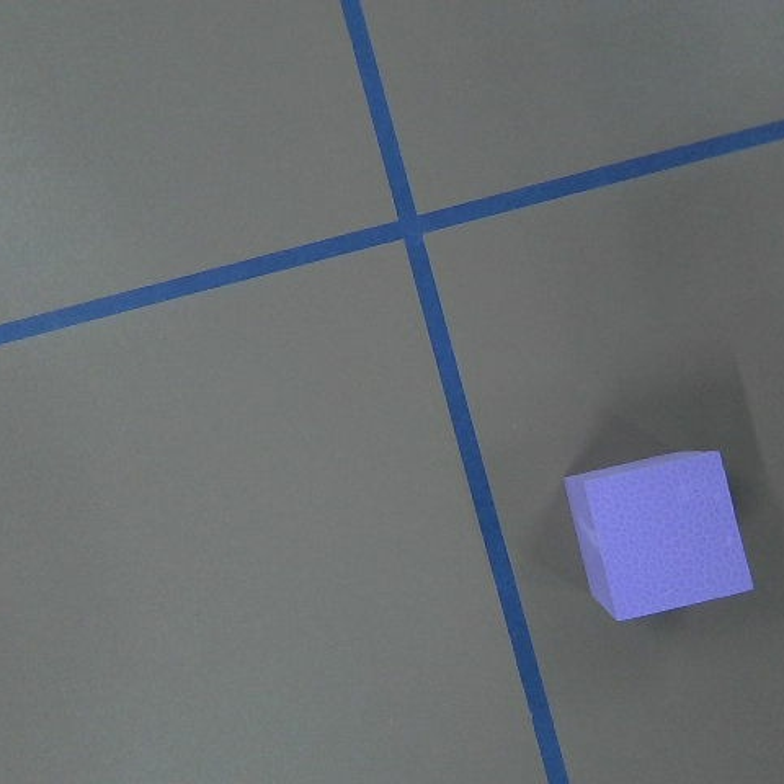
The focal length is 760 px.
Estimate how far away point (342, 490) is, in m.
0.390
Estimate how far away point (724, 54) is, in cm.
40.4
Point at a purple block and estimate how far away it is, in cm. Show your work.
Location: (657, 531)
Edge pixels: (641, 461), (676, 609)
Size in the image = √((676 − 641)² + (609 − 461)²) = 152 px
True size ≈ 6.4 cm
Distance = focal length × true size ÷ size in the image = 760 × 6.4 ÷ 152 = 32.0 cm
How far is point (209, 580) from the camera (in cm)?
38.7
